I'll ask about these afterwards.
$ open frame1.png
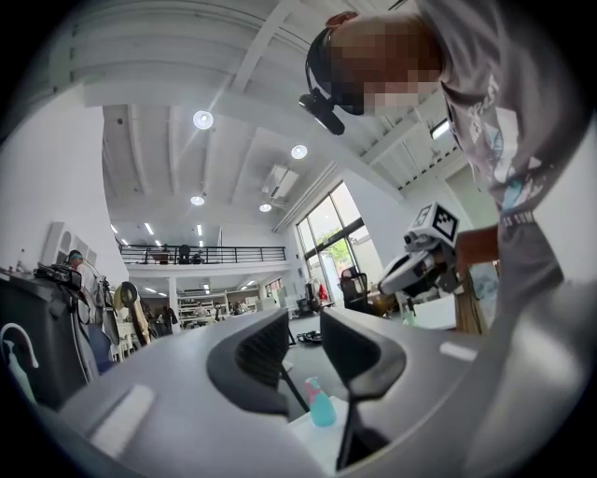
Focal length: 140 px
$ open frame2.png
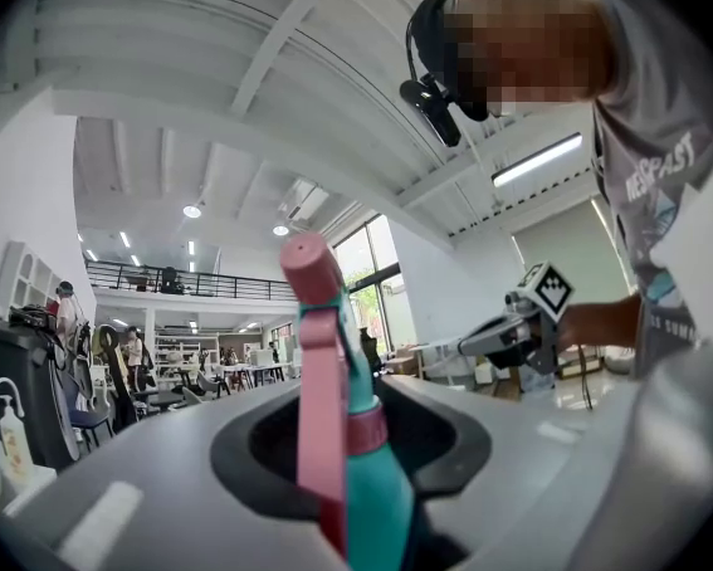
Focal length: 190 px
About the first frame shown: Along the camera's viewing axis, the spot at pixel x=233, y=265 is 18.7 feet out.
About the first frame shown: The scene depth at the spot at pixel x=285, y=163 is 17.3 feet.
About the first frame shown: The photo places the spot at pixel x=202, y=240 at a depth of 26.1 feet.
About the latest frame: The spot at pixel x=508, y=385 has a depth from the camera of 7.9 feet.
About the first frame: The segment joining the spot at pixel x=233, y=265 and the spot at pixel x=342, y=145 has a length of 19.4 feet.
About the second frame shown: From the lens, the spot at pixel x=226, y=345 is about 22.8 feet away.
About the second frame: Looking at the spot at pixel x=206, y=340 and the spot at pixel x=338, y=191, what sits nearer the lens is the spot at pixel x=338, y=191.
